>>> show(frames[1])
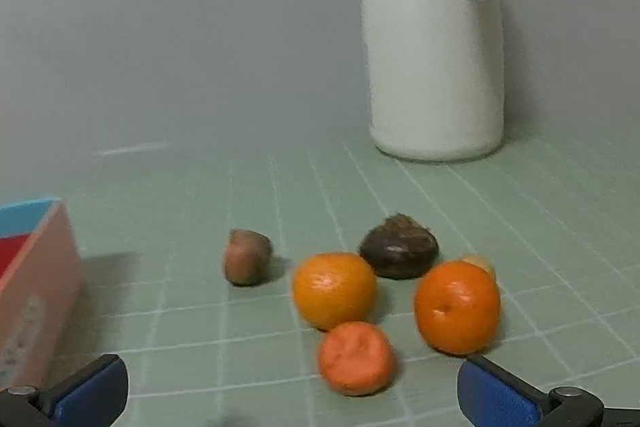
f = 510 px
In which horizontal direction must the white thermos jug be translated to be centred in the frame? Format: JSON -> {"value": "left"}
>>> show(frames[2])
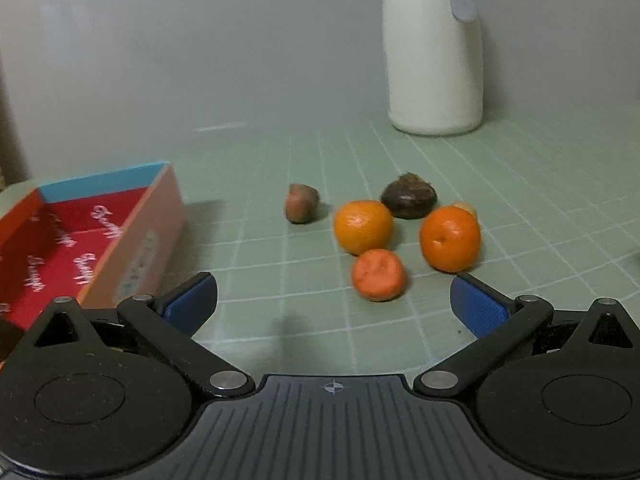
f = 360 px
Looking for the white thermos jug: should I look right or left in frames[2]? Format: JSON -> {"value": "right"}
